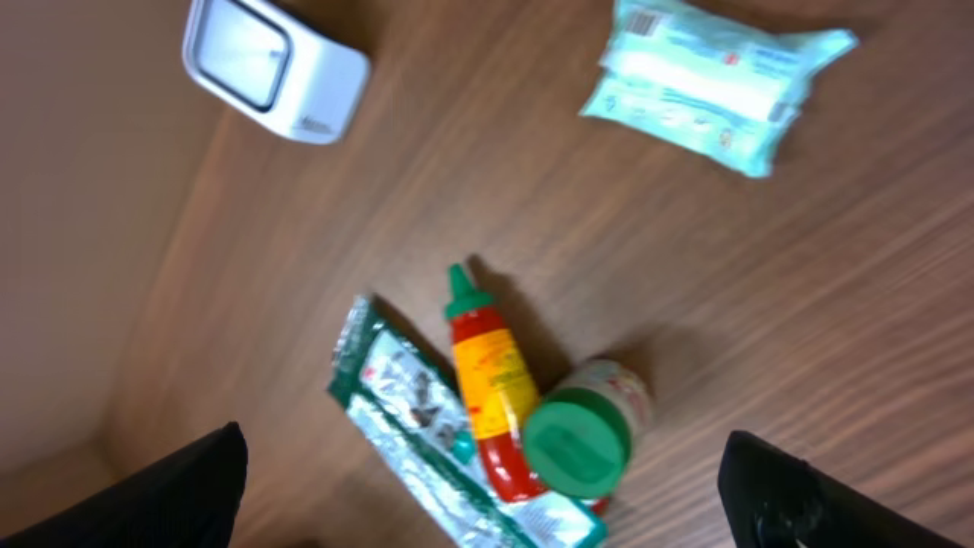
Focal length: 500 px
Along the gripper's pointing direction, the package at column 705, row 82 lies ahead of the fingertips by 22.1 cm.
To grasp the red squeeze bottle at column 498, row 388, the jaws have to slide right.
The side-to-side move that centers the gripper on the package at column 705, row 82 is 12.2 cm to the right.
The forward offset of the red squeeze bottle at column 498, row 388 from the gripper's fingertips along the approach axis is 21.9 cm.
